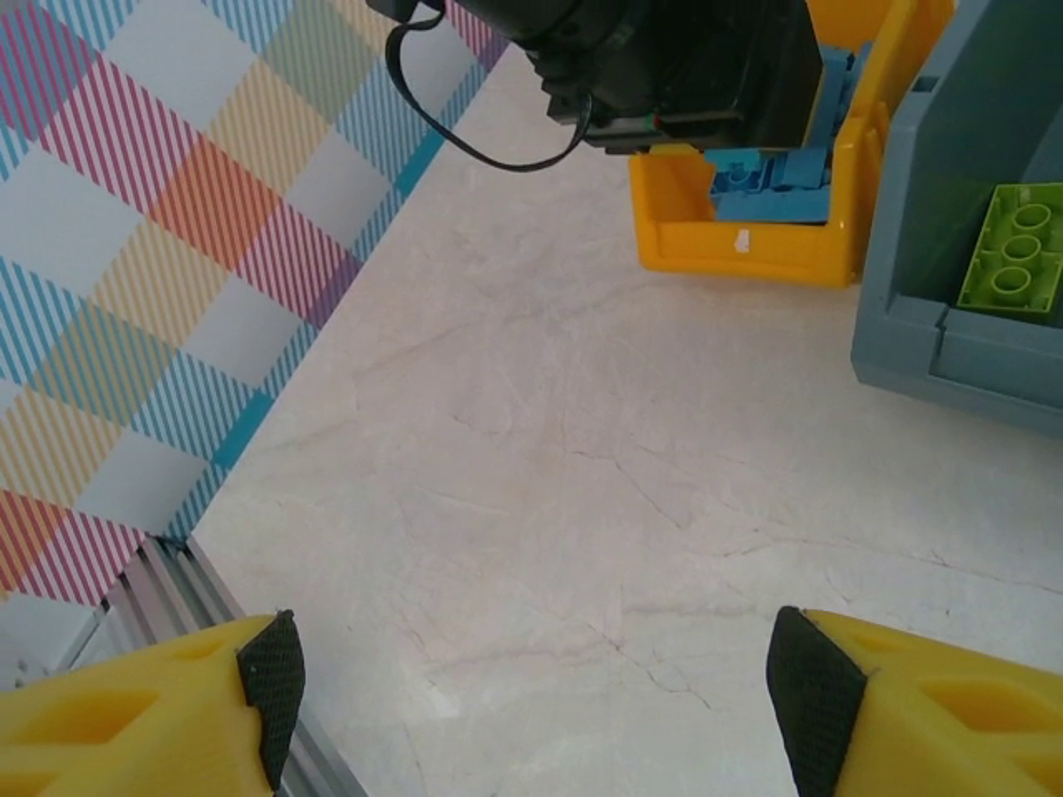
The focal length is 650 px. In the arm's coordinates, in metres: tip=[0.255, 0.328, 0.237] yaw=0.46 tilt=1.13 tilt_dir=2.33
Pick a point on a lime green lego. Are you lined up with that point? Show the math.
Lime green lego: at (1017, 264)
Where the gripper would land if lowered vertically: (847, 760)
Error right in the picture ≈ 0.117 m
Error up in the picture ≈ 0.172 m
Picture right, in the arm's axes = (cos(yaw), sin(yaw)) = (cos(0.46), sin(0.46)) = (0.896, 0.444)
Picture up, in the arm's axes = (-sin(yaw), cos(yaw)) = (-0.444, 0.896)
Move = error right × picture right + error up × picture up = 0.117 × (0.896, 0.444) + 0.172 × (-0.444, 0.896) = (0.028, 0.206) m
New position = tip + move = (0.255, 0.328) + (0.028, 0.206) = (0.283, 0.534) m
Length of the move = √(0.028² + 0.206²) = 0.208 m
Lined up (within 0.02 m)? 0.208 ≥ 0.02, so no
